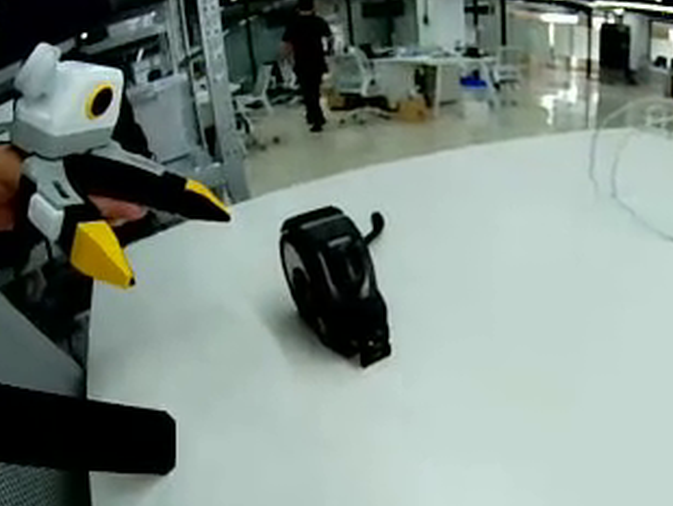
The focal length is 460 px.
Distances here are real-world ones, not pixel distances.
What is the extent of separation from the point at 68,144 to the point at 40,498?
231mm

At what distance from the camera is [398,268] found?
1.310 ft

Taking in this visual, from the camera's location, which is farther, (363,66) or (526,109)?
(363,66)

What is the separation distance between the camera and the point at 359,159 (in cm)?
334.0

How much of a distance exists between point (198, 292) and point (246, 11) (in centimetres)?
607.2

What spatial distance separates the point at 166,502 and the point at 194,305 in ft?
0.692

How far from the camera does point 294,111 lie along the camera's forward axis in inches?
213.30

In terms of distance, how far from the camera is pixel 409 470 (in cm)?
21.0

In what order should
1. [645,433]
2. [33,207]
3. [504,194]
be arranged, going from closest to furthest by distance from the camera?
[645,433]
[33,207]
[504,194]

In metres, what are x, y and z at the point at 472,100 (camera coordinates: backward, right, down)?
(-4.693, 1.408, -1.706)

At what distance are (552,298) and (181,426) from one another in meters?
0.282

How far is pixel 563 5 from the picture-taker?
491.1 cm

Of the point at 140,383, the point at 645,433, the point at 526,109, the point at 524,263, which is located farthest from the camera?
the point at 526,109

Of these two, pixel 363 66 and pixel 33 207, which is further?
pixel 363 66

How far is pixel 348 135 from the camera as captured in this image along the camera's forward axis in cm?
408.8

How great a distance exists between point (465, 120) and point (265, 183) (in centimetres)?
209.2

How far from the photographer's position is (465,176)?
0.601 meters

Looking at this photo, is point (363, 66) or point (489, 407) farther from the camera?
point (363, 66)

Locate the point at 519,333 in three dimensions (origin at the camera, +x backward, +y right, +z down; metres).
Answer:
(-0.293, 0.125, 0.053)

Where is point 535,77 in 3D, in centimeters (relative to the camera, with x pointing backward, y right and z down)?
(-480.1, 222.3, -217.1)

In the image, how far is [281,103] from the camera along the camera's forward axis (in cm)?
548.5

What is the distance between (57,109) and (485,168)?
54.1 centimetres

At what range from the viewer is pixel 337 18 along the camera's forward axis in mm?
5598
